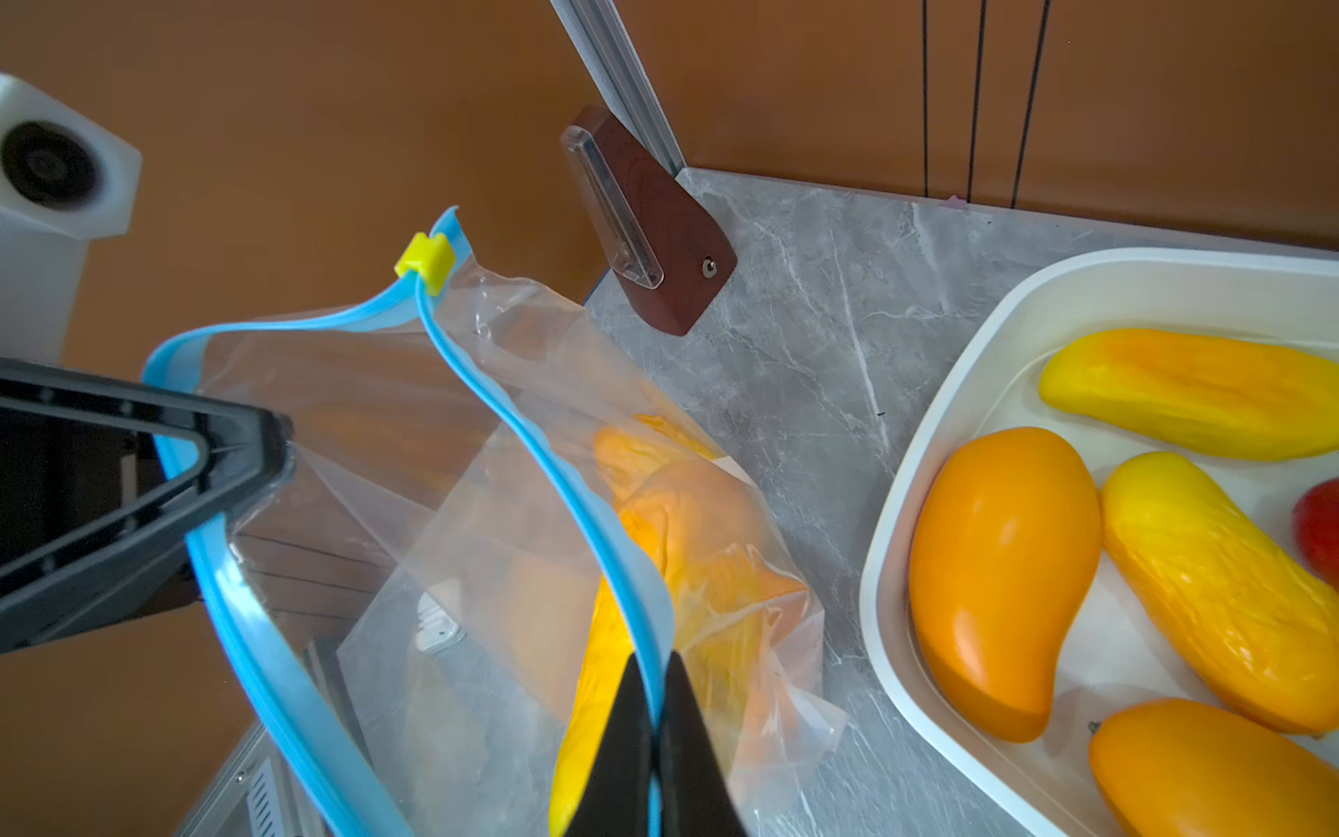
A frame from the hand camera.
Which image direction, left or right, takes a centred tool away from the large orange mango seen at (x=1151, y=379)?

left

If this photo were rotated 180 degrees, which would then sit nearer the bottom edge, the larger orange mango seen at (x=1006, y=547) or the large orange mango seen at (x=1151, y=379)?

the large orange mango

